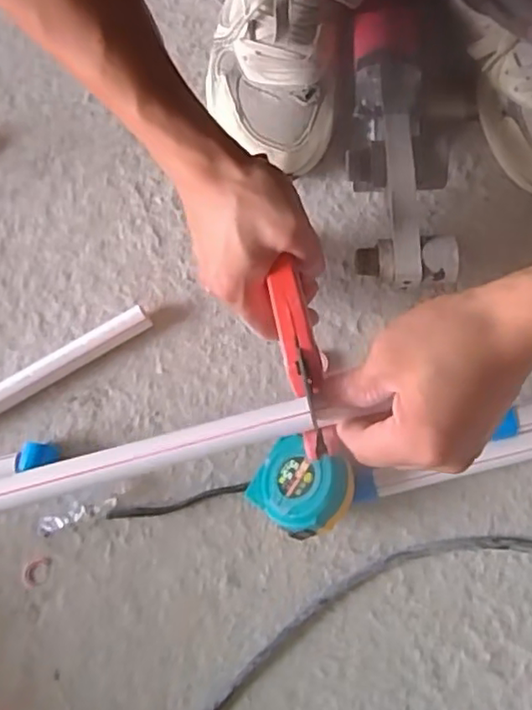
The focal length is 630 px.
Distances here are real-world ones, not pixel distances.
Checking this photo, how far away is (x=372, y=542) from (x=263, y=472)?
99 millimetres

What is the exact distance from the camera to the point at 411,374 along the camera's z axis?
1.051 ft

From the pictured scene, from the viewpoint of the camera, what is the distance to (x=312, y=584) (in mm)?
483

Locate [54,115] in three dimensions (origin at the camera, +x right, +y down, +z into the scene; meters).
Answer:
(-0.185, -0.216, 0.565)

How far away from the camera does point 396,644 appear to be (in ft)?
1.555

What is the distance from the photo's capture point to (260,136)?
1.616ft

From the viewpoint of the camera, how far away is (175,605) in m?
0.496

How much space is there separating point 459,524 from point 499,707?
0.121m

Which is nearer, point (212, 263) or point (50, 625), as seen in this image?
point (212, 263)

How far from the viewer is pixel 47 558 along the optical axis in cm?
50.9

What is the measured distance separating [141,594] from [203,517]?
6.6 cm

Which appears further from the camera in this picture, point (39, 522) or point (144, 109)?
point (39, 522)

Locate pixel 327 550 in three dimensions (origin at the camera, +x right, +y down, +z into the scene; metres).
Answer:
(0.049, 0.141, 0.487)

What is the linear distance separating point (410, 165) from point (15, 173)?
345 millimetres

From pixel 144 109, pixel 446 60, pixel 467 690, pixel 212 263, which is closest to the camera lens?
pixel 144 109

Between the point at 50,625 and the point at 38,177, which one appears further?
the point at 38,177

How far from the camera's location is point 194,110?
38.7cm

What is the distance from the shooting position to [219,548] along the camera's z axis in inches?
19.56

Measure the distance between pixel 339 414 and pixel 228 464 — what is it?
0.506 feet

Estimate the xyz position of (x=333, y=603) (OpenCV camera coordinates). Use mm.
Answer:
(52, 176, 481)

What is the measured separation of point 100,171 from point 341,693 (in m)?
0.449

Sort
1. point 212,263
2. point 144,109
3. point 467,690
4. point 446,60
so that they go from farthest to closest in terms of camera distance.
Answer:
point 446,60
point 467,690
point 212,263
point 144,109

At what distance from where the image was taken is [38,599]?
50.6 cm
